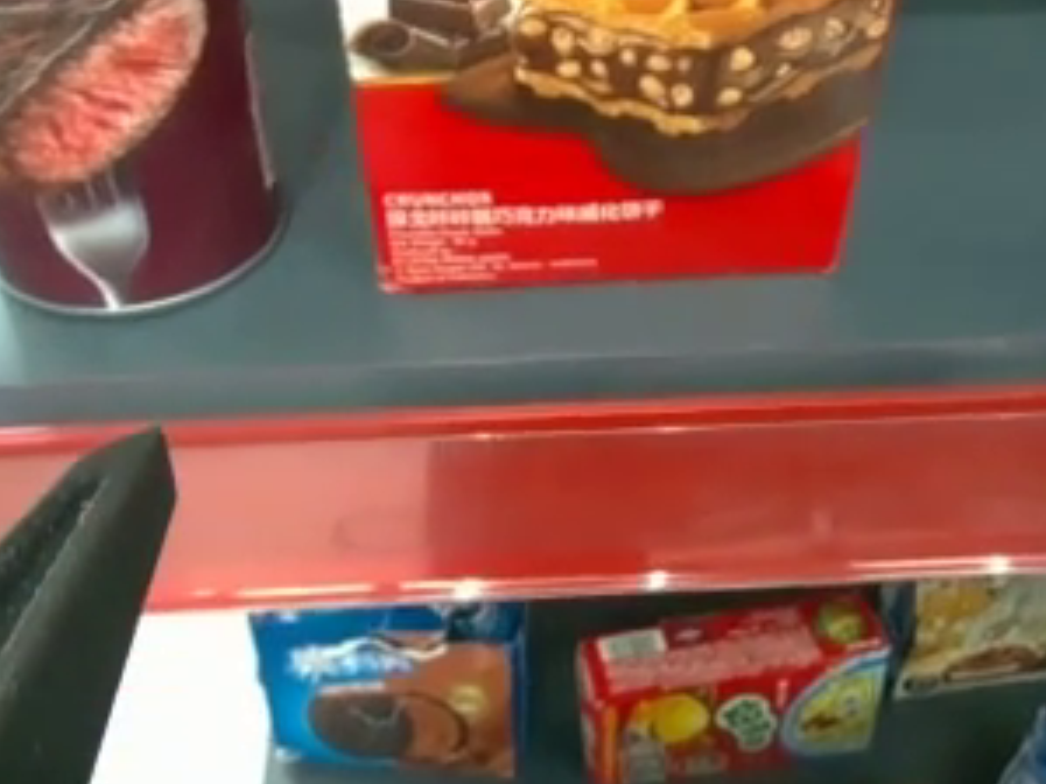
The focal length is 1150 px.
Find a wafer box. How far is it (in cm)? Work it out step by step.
Location: (613, 57)
Edge pixels: (358, 96), (872, 96)
Size in the image = 872 - 358 = 514 px
True size ≈ 9.3 cm
Distance from the camera = focal length * true size / size in the image = 1150 * 9.3 / 514 = 20.8 cm
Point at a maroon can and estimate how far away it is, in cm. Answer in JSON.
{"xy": [61, 5], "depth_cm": 19.3}
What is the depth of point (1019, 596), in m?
0.563
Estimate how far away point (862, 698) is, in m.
0.561
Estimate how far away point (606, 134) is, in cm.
21.1
